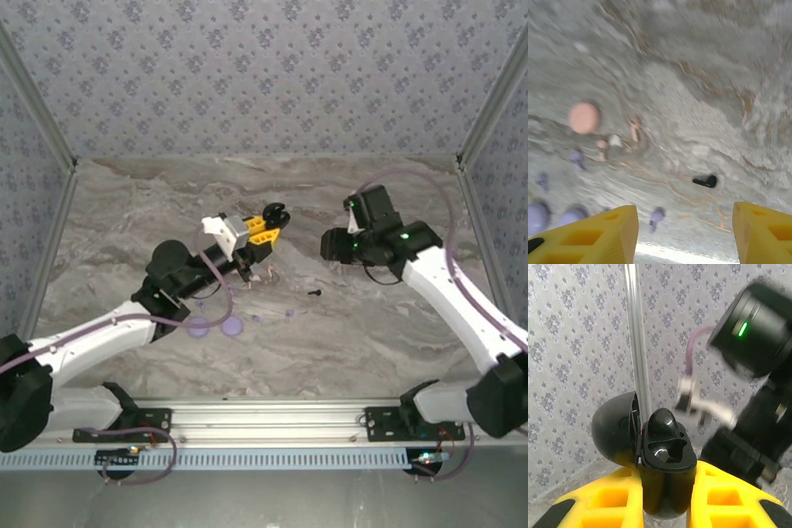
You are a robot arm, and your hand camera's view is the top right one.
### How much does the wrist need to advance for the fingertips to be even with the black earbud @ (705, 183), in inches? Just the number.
5.9

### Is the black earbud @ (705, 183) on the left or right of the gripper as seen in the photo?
right

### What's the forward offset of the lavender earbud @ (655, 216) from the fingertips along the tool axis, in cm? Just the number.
14.2

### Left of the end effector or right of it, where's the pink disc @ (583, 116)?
left

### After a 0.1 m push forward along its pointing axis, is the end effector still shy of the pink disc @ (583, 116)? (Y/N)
Y

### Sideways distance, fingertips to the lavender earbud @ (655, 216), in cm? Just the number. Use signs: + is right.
-3.6

